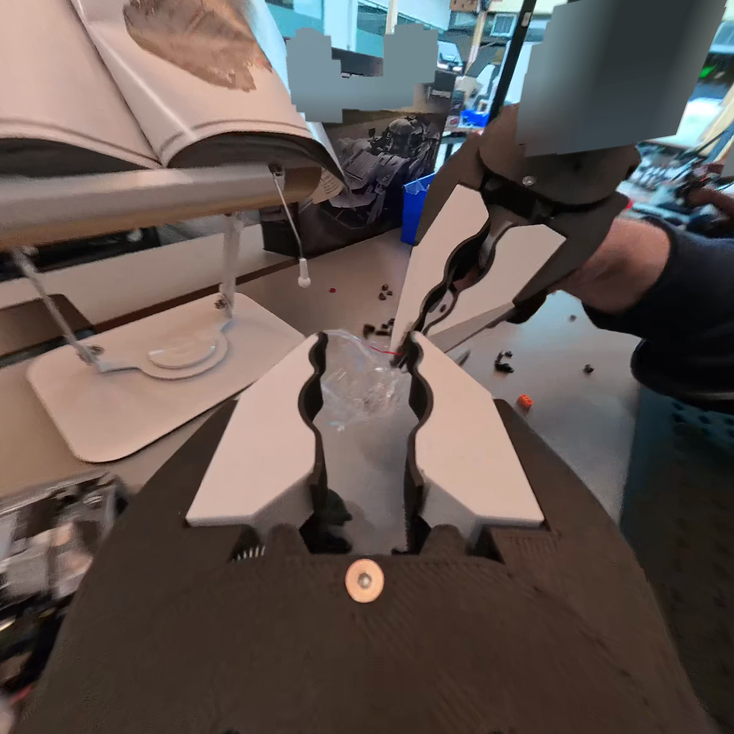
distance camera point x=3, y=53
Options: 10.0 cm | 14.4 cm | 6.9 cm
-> 14.4 cm
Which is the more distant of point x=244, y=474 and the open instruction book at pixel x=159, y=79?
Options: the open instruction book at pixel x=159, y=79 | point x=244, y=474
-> the open instruction book at pixel x=159, y=79
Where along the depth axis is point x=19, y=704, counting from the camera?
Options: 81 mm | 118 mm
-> 118 mm
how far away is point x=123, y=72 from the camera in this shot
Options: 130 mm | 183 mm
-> 183 mm
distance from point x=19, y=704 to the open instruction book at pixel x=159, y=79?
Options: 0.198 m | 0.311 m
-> 0.311 m
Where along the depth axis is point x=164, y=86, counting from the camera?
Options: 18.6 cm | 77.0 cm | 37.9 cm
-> 18.6 cm
